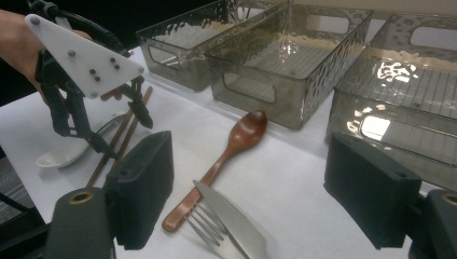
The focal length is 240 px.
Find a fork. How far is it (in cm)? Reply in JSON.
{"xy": [211, 231], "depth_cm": 21.6}
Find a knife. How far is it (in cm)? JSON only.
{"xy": [251, 241], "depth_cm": 19.9}
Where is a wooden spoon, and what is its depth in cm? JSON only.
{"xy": [248, 131], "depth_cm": 28.8}
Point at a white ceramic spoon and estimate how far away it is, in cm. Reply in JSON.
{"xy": [64, 154], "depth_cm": 31.9}
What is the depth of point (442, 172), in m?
0.211
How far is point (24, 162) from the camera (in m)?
0.316
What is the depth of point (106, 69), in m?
0.218
